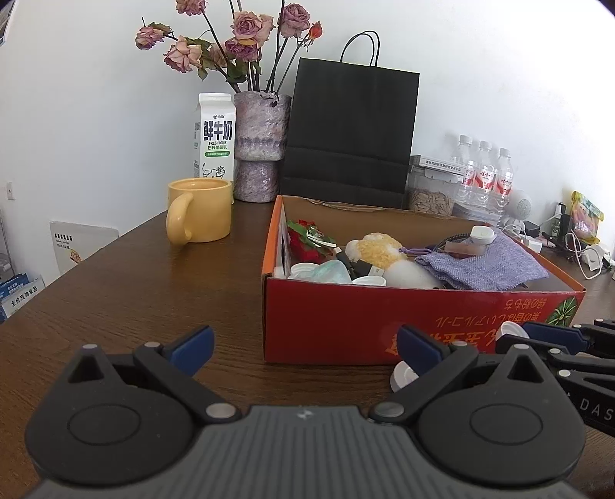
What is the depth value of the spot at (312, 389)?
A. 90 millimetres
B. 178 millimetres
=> B. 178 millimetres
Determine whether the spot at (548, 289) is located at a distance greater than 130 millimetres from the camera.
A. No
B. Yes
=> B. Yes
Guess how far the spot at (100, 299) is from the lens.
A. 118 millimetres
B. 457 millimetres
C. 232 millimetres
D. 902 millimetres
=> C. 232 millimetres
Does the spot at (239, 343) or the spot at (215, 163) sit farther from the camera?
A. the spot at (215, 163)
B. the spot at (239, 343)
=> A. the spot at (215, 163)
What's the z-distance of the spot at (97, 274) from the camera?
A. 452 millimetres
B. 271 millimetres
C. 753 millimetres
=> B. 271 millimetres
